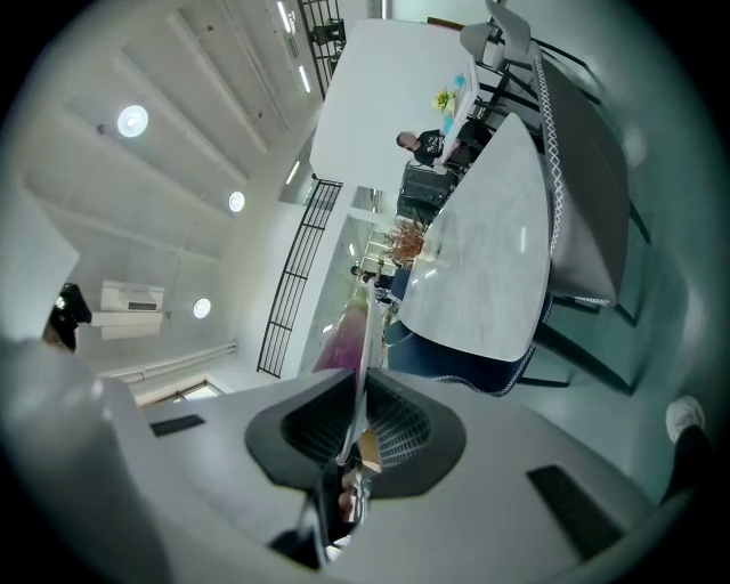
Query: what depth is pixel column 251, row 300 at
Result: Pixel column 251, row 300 lies at roughly 4.73 m from the camera.
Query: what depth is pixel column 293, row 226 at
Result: Pixel column 293, row 226 lies at roughly 4.85 m from the camera.
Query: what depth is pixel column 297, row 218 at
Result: Pixel column 297, row 218 lies at roughly 4.87 m from the camera.
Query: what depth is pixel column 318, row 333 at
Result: Pixel column 318, row 333 lies at roughly 5.32 m from the camera.
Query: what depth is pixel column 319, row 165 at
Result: Pixel column 319, row 165 lies at roughly 4.18 m from the camera.
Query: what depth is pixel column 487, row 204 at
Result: Pixel column 487, row 204 lies at roughly 0.39 m from the camera.
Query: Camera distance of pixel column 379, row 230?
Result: The camera sees pixel column 379, row 230 at a depth of 7.11 m.
